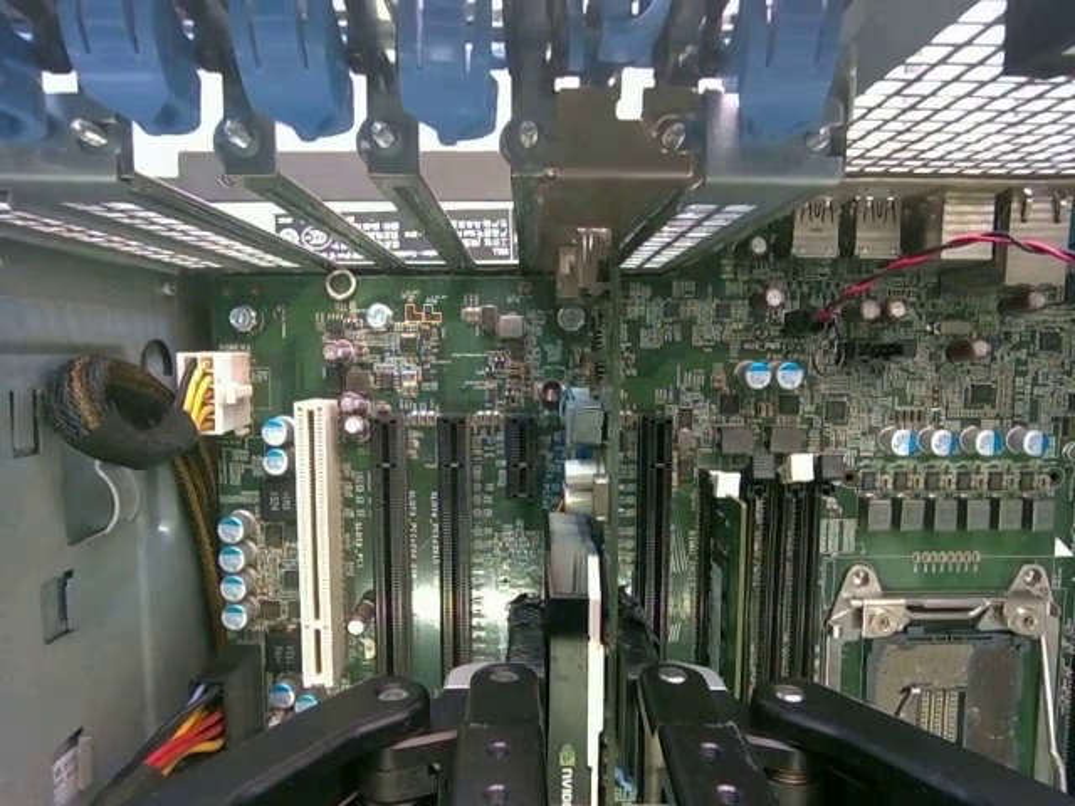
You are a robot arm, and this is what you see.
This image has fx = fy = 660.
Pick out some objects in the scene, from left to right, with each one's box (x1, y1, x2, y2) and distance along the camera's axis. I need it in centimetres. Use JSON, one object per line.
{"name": "black braided cable bundle", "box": [44, 356, 225, 648], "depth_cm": 14.5}
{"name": "blue plastic latch", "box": [59, 0, 200, 134], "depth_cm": 7.8}
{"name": "white power connector", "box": [176, 351, 254, 435], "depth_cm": 18.7}
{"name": "green computer motherboard", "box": [213, 260, 1075, 781], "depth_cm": 20.6}
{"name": "blue plastic latch", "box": [230, 0, 354, 141], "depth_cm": 7.7}
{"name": "blue plastic latch", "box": [396, 0, 497, 144], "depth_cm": 8.1}
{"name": "blue plastic latch", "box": [598, 0, 672, 67], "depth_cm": 8.2}
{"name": "blue plastic latch", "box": [731, 0, 845, 146], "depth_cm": 7.9}
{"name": "red and black wire", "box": [816, 232, 1075, 322], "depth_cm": 19.6}
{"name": "metal CPU socket", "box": [825, 563, 1063, 784], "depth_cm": 21.2}

